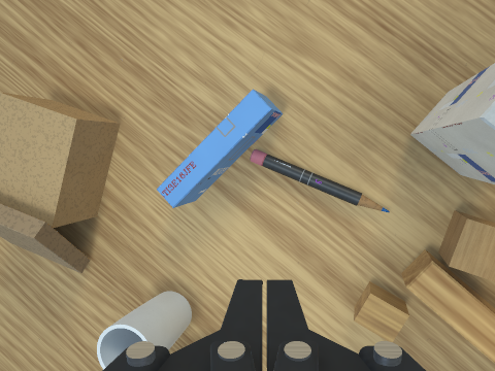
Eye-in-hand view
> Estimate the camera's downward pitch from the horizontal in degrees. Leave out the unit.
73
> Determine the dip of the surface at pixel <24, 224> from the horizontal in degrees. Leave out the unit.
37
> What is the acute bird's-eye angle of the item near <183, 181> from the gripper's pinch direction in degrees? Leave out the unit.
44
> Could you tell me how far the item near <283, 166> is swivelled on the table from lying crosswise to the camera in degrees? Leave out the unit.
22
